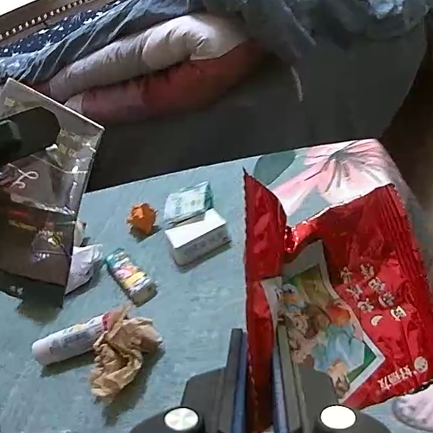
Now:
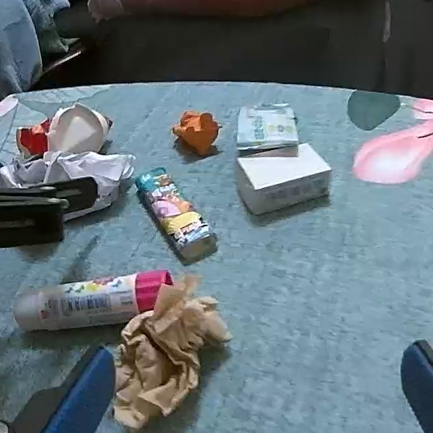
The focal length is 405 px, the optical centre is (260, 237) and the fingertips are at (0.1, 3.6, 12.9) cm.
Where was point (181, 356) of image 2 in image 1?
[127, 352]
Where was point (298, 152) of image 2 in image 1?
[205, 216]
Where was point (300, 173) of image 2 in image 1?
[204, 231]
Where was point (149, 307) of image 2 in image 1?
[112, 331]
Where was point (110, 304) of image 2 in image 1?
[89, 334]
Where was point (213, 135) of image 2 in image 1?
[153, 218]
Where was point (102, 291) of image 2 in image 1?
[84, 328]
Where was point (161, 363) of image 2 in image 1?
[117, 358]
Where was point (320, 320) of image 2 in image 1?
[222, 322]
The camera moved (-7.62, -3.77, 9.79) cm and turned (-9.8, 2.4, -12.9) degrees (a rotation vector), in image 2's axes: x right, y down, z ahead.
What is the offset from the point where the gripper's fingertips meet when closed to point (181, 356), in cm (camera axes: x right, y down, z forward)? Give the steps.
Match in image 1: (127, 352)
Lens distortion: large, but it mostly cancels out here
With the camera's turn undone = (127, 352) rotated by (9.8, -2.4, 12.9) degrees = (97, 248)
Shift in y = 248 - 356 = -108 px
Pixels from centre = 248 - 237 = 11 px
Depth = (focal length × move down - pixels from centre × move ahead) / shift = (405 × (-3.77) - 11 × 9.79) / (-108) = (-1526.85 - 107.69) / (-108) = -1634.54 / (-108) = 15.1 cm
Right of the camera ≈ -3.1 cm
Down from the camera ≈ 4.7 cm
Offset = (right, down, depth) - fingertips = (-3.1, 4.7, 15.1) - (0.1, 3.6, 12.9) = (-3.2, 1.1, 2.2) cm
Between the fingers? no
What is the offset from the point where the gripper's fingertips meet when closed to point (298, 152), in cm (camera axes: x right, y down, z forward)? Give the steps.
Match in image 1: (205, 216)
Lens distortion: small
With the camera's turn undone = (205, 216) rotated by (9.8, -2.4, 12.9) degrees = (200, 131)
Shift in x = 200 - 298 = -98 px
Pixels from centre = 200 - 260 = -60 px
Depth = (focal length × move right - pixels from centre × move ahead) / shift = (405 × (-7.62) - (-60) × 9.79) / (-98) = (-3086.1 - (-587.4)) / (-98) = -2498.7 / (-98) = 25.5 cm
Right of the camera = (x - centre x) × depth / focal length = (298 - 260) × 25.5 / 405 = 2.4 cm
Down from the camera = (y - centre y) × depth / focal length = (152 - 237) × 25.5 / 405 = -5.4 cm
Offset = (right, down, depth) - fingertips = (2.4, -5.4, 25.5) - (0.1, 3.6, 12.9) = (2.3, -9.0, 12.6) cm
Between the fingers? no
